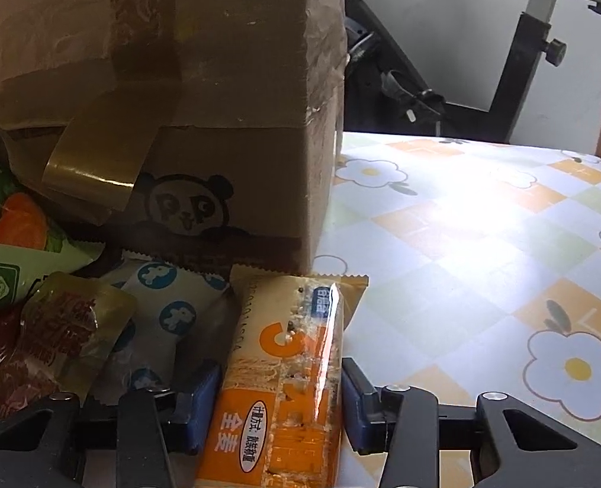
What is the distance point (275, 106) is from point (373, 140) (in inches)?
11.40

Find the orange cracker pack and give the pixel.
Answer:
(282, 385)

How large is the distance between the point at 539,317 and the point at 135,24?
245mm

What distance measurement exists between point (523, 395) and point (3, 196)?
0.270m

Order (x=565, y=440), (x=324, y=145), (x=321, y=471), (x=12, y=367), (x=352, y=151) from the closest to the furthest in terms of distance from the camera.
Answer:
1. (x=565, y=440)
2. (x=321, y=471)
3. (x=12, y=367)
4. (x=324, y=145)
5. (x=352, y=151)

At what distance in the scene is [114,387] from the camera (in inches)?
6.35

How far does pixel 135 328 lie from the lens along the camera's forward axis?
0.174 metres

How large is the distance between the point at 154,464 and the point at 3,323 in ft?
0.572

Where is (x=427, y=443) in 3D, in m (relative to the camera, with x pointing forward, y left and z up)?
(0.072, -0.023, -0.036)

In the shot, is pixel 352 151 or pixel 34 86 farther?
pixel 352 151

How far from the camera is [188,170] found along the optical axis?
19.8 centimetres

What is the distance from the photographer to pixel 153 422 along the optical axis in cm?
7.8

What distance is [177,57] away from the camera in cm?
16.7

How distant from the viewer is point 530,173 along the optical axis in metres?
0.386

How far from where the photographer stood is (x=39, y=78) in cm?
17.5

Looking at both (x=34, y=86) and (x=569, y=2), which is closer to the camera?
(x=34, y=86)

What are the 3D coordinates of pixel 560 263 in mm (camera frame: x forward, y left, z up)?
(258, -173, -11)

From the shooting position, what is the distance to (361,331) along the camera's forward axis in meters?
0.213
